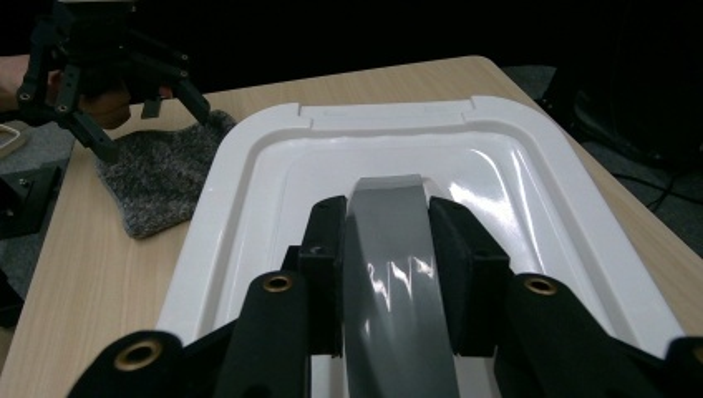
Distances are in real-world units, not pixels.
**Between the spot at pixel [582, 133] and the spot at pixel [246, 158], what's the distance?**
Roughly 169.1cm.

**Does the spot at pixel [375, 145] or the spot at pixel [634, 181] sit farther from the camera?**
The spot at pixel [634, 181].

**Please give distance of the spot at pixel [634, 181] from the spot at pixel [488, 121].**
Roughly 154.8cm.

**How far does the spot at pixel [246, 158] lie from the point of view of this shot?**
Roughly 16.6cm.

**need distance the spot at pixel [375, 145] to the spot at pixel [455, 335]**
Roughly 11.7cm.

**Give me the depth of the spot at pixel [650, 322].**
Roughly 9.1cm.

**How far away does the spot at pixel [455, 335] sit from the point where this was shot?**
Roughly 7.6cm.

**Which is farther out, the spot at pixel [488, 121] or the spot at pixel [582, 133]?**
The spot at pixel [582, 133].

